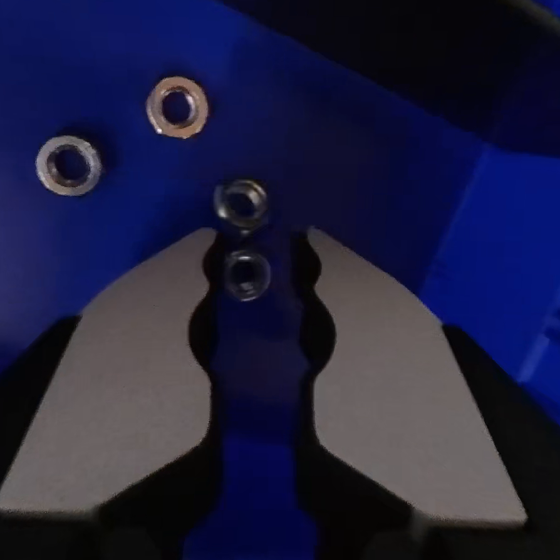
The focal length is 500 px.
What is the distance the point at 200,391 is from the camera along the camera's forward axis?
0.078 meters

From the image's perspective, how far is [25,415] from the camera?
0.072 m

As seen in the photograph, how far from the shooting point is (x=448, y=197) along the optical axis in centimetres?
17.6

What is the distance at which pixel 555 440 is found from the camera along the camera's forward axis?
73mm

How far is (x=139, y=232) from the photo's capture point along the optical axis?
0.484ft

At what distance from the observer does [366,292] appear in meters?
0.100

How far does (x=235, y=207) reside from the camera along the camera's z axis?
15.3cm
